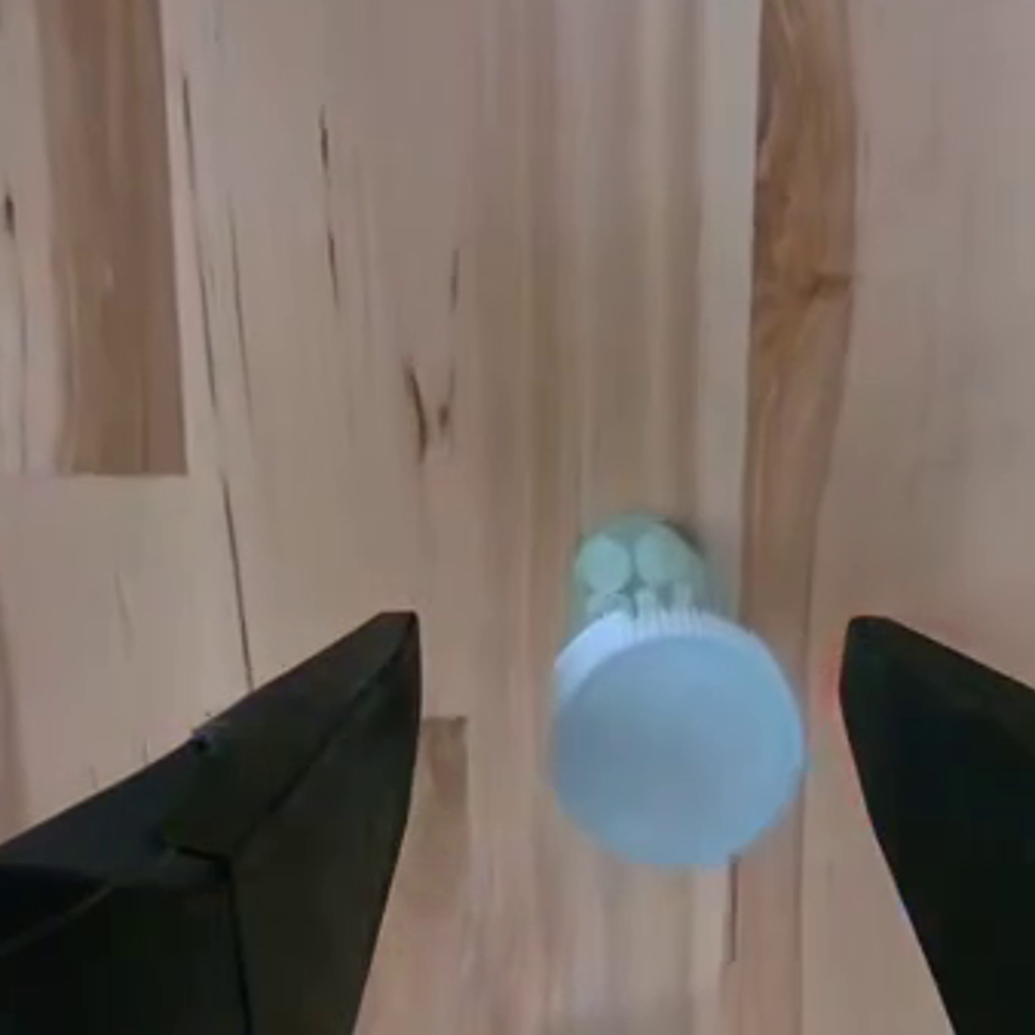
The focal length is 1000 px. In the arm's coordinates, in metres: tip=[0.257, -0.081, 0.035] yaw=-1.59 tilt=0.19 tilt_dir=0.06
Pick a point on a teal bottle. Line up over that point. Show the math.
Teal bottle: pixel (675, 702)
Where the gripper would land: (652, 664)
Offset right in the picture: about 0.002 m
Offset up in the picture: about -0.002 m
Picture right, in the arm's axes = (cos(yaw), sin(yaw)) = (cos(-1.59), sin(-1.59)) = (-0.019, -1.000)
Picture up, in the arm's axes = (-sin(yaw), cos(yaw)) = (1.000, -0.019)
Move = offset right * picture right + offset up * picture up = 0.002 * (-0.019, -1.000) + (-0.002) * (1.000, -0.019) = (-0.002, -0.002) m
Goal = tip + move = (0.257, -0.081) + (-0.002, -0.002) = (0.255, -0.083) m
Length of the move = sqrt((-0.002)^2 + (-0.002)^2) = 0.003 m
Lined up before the move (within 0.02 m)? 0.003 < 0.02, so yes
